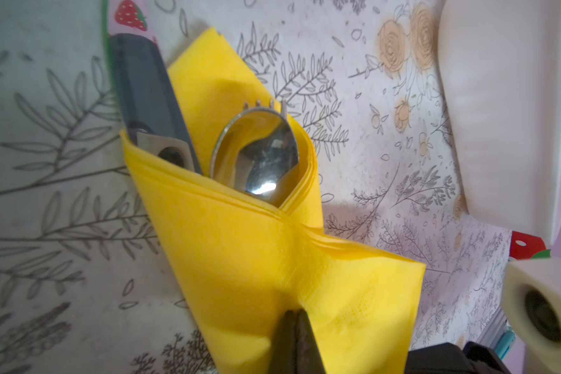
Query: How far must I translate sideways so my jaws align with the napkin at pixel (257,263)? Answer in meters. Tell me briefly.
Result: Looks like 0.013 m to the left.
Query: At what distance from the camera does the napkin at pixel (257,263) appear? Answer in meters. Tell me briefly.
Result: 0.076 m or so.
